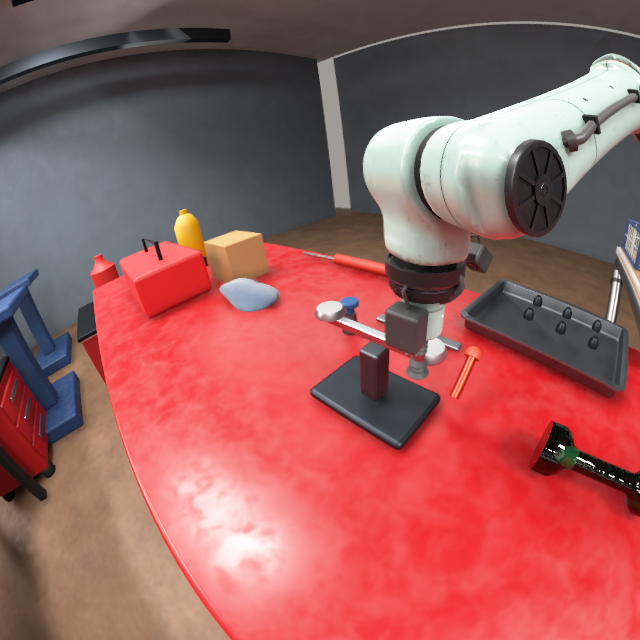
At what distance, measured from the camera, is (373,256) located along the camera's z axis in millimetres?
3487

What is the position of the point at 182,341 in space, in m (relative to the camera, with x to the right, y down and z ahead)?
(-0.338, 0.053, 0.661)

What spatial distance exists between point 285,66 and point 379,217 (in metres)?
3.519

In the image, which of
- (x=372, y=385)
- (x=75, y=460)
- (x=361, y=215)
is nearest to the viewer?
(x=372, y=385)

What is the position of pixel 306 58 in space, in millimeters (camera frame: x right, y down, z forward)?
(-262, -5070, 4035)

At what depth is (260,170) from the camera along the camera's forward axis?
4415 mm

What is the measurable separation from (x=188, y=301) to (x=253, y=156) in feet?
14.235

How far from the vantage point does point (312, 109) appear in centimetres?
461.6

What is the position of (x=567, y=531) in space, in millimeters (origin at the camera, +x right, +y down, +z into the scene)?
(295, 252, 189)

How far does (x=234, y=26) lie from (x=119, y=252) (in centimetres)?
356.5

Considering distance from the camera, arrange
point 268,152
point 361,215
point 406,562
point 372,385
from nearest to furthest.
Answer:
point 406,562
point 372,385
point 268,152
point 361,215

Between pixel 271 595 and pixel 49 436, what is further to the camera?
pixel 49 436

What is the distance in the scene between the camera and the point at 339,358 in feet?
1.784

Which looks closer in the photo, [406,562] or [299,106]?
[406,562]

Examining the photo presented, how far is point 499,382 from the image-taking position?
425mm

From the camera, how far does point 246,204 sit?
4.471m

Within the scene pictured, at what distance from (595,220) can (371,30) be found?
449.6cm

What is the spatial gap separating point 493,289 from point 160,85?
470.6 cm

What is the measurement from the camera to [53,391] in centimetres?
151.9

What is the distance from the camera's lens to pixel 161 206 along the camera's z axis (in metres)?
3.510

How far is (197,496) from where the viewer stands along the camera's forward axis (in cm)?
31.7

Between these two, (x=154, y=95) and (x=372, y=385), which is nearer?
(x=372, y=385)

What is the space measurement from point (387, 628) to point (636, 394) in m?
0.576
